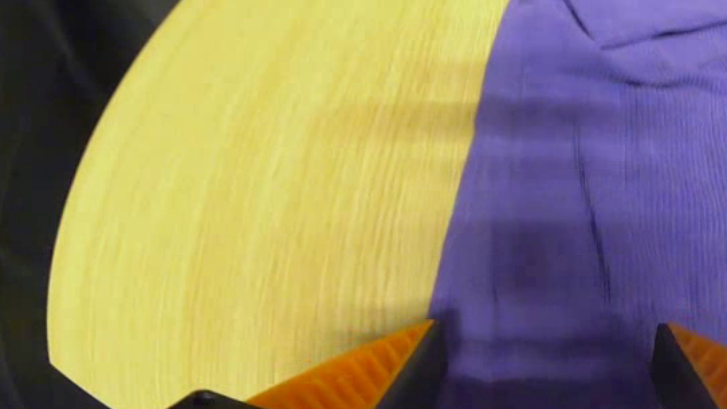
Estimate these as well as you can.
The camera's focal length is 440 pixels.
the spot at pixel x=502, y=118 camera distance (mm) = 230
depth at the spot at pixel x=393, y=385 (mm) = 115
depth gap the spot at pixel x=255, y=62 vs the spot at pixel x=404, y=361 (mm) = 204
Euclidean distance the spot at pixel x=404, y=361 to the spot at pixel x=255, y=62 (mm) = 293
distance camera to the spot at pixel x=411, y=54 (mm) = 279
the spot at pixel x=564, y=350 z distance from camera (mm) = 168
